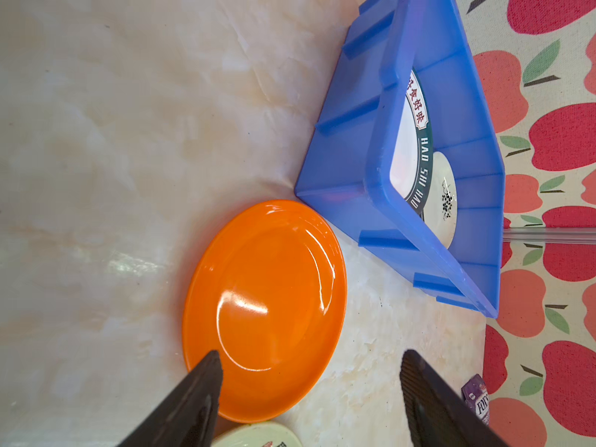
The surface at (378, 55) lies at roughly 20.6 centimeters from the camera.
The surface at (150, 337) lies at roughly 15.4 centimeters from the camera.
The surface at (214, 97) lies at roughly 17.9 centimeters from the camera.
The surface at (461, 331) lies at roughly 54.0 centimeters from the camera.
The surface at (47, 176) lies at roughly 12.7 centimeters from the camera.
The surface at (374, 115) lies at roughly 17.7 centimeters from the camera.
